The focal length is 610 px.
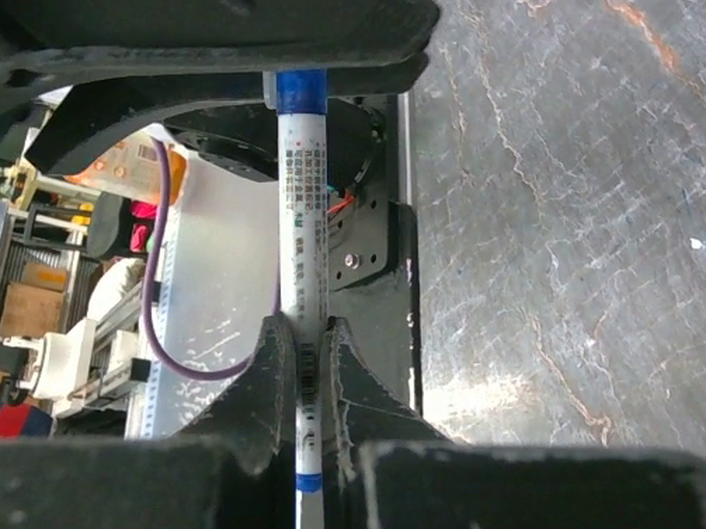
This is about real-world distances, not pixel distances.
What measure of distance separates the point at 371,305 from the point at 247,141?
0.440 feet

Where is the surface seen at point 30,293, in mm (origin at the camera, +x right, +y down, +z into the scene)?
(-1807, 165, 3290)

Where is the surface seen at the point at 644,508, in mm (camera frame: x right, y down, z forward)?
(16, 13, 33)

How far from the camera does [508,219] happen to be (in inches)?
12.79

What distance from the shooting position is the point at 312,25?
0.382 feet

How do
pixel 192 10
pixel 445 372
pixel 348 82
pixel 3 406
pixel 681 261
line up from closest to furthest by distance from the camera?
pixel 192 10 < pixel 348 82 < pixel 681 261 < pixel 445 372 < pixel 3 406

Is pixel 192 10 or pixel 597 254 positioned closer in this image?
pixel 192 10

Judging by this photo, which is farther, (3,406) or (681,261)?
(3,406)

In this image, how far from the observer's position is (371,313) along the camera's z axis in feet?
1.325

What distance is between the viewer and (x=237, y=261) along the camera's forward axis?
611 millimetres

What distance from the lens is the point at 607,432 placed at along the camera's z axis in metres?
0.253

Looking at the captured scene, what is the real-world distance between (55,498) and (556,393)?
10.67 inches

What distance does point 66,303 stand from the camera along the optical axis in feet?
10.975

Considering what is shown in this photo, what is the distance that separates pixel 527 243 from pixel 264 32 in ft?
0.731

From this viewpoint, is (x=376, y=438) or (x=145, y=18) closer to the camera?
(x=376, y=438)

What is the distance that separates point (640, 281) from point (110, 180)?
26.44 inches

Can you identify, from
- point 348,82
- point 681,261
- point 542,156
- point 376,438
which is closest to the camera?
point 376,438

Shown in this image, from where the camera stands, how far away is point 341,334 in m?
0.127

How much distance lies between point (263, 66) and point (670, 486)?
0.348 feet

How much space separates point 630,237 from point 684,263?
0.086 feet

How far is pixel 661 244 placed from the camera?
0.827 feet

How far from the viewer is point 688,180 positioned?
0.249m

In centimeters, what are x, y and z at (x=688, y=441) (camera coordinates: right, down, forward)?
(12.2, 6.5, 22.7)
